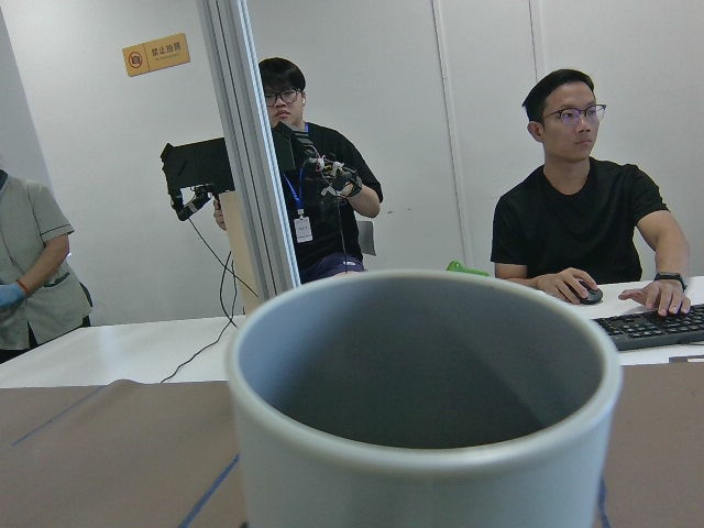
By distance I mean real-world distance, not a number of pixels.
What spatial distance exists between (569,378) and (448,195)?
2.480m

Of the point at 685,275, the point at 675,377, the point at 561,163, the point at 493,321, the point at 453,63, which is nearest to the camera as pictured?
the point at 493,321

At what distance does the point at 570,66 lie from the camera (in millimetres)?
2278

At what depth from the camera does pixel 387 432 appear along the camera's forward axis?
0.159 m

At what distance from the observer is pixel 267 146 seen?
0.705 metres

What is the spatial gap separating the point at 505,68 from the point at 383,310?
8.106 ft

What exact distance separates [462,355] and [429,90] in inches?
97.19

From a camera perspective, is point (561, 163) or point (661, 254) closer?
point (661, 254)

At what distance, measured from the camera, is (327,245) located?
182.7cm

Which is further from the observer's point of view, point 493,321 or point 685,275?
point 685,275

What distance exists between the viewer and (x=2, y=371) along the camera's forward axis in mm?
1445

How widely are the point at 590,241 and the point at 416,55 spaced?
4.548ft

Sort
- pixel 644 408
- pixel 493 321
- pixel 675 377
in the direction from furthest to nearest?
pixel 675 377 → pixel 644 408 → pixel 493 321

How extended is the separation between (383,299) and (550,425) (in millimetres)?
55

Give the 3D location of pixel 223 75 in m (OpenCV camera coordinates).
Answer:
(-0.175, -0.253, 0.688)

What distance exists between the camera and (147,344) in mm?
1479

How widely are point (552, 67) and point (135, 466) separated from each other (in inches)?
91.67

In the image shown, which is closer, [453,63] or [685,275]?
[685,275]

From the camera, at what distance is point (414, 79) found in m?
2.448

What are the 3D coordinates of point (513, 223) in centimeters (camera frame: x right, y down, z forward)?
(48.0, -11.5, 152.8)

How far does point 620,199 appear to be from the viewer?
56.23 inches

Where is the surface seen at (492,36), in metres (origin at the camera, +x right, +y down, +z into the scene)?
(0.635, -1.032, 2.325)

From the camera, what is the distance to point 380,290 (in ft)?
0.492
